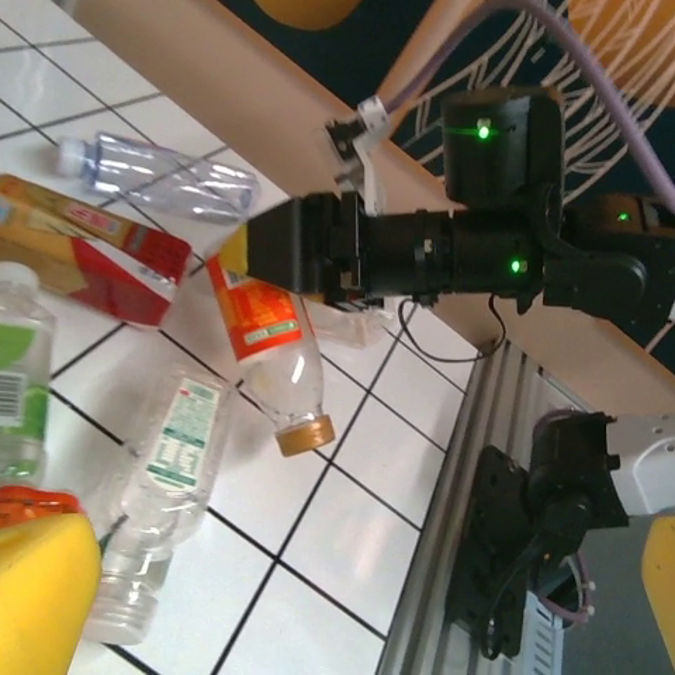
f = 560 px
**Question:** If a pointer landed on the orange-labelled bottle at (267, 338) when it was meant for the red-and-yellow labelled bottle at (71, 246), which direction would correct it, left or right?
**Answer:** Left.

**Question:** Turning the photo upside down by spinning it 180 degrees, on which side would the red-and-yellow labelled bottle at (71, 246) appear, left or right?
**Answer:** Right.

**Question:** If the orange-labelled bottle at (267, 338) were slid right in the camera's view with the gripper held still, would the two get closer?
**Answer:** Yes.

